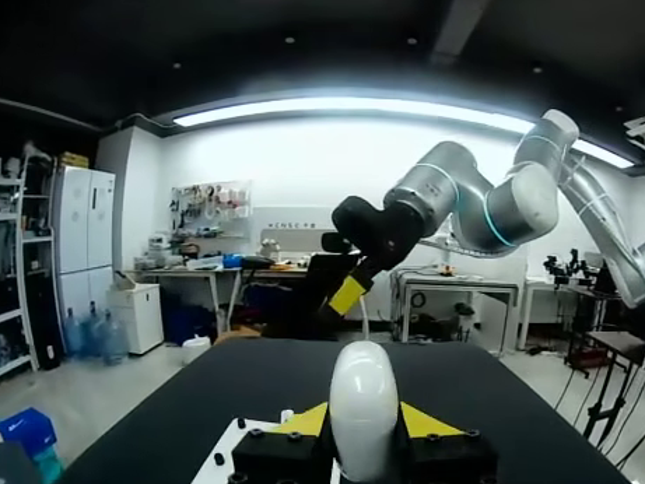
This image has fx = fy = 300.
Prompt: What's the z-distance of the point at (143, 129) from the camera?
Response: That's 10.5 feet.

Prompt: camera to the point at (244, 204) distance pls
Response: 10.9 feet, roughly.

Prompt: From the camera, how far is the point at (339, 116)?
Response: 10.8 feet.

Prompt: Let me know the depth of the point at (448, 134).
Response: Around 10.2 feet.

